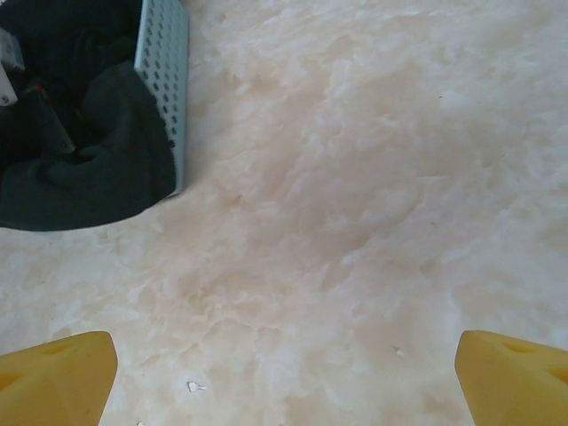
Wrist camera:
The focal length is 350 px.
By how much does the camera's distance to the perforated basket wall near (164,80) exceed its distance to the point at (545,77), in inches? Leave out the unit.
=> 3.2
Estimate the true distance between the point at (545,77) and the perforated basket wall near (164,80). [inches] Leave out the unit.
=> 12.5
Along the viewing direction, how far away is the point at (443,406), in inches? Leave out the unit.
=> 7.9
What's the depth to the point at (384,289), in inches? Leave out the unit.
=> 9.4
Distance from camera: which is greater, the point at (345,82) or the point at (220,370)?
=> point at (345,82)
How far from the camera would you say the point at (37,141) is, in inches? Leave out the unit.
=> 11.8
